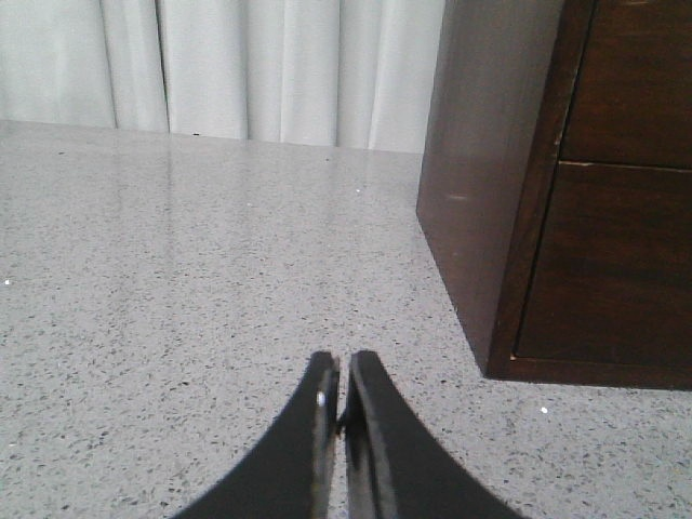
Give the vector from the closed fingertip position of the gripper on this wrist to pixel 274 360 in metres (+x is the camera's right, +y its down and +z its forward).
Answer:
(-0.037, 0.030, 0.158)

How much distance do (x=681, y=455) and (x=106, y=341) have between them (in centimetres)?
27.8

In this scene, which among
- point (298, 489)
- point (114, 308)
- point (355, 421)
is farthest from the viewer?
point (114, 308)

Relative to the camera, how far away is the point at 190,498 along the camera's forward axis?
0.195m

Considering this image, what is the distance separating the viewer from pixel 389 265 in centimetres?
39.1

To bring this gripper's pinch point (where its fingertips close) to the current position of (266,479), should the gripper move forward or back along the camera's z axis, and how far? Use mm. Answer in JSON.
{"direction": "back", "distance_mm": 48}

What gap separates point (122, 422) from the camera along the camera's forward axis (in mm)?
228

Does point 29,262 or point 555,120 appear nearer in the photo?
point 555,120

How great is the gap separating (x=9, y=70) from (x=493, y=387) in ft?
2.380

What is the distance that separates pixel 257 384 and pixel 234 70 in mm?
525

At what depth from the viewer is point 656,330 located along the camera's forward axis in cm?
26.1

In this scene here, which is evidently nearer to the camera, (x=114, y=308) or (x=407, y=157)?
(x=114, y=308)

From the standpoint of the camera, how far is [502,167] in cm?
26.3

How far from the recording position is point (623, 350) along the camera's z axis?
10.44 inches

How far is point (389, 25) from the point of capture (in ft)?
2.192

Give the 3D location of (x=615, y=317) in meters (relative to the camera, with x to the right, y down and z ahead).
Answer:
(0.129, 0.038, 0.257)

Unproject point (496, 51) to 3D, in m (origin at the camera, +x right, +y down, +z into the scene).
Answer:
(0.080, -0.100, 0.287)

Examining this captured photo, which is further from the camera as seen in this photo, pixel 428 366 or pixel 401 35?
pixel 401 35

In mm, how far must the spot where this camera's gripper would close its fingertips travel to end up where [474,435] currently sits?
142

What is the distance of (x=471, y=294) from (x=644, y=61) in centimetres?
14.2

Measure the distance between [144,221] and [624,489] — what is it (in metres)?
0.370

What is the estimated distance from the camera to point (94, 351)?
0.889 ft

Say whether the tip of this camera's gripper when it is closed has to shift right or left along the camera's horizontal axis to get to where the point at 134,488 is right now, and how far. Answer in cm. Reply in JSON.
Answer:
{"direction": "left", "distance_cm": 7.8}

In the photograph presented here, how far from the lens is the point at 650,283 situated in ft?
0.823

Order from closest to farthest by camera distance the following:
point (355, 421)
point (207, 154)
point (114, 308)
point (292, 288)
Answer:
point (355, 421) → point (114, 308) → point (292, 288) → point (207, 154)

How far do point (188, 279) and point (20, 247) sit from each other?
0.421ft

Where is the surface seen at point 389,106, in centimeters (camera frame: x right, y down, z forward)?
(5.7, -17.5, 70.9)
